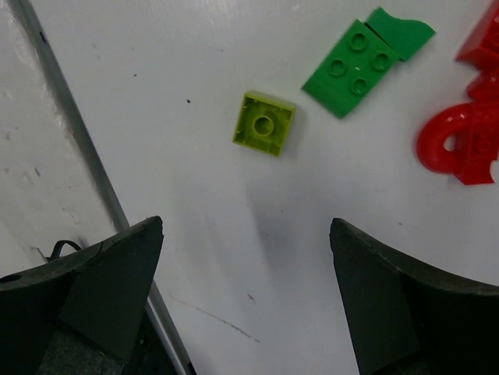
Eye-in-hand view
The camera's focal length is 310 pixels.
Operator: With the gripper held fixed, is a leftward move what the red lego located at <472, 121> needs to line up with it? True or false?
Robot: true
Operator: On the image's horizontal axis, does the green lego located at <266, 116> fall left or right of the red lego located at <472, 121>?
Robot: left
